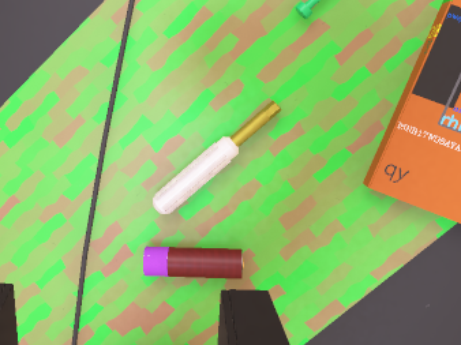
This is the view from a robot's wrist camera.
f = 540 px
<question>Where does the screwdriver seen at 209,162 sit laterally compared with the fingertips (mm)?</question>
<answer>It comes to 36 millimeters right.</answer>
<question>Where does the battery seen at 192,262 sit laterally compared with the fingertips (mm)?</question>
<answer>It comes to 25 millimeters right.</answer>
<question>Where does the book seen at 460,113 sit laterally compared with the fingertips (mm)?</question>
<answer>It comes to 195 millimeters right.</answer>
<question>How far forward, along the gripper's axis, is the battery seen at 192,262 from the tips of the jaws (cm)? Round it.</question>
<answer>About 24 centimeters, forward only.</answer>
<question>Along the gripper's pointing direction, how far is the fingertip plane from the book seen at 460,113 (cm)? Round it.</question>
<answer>About 25 centimeters.</answer>
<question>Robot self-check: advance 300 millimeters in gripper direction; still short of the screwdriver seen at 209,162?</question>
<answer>no</answer>
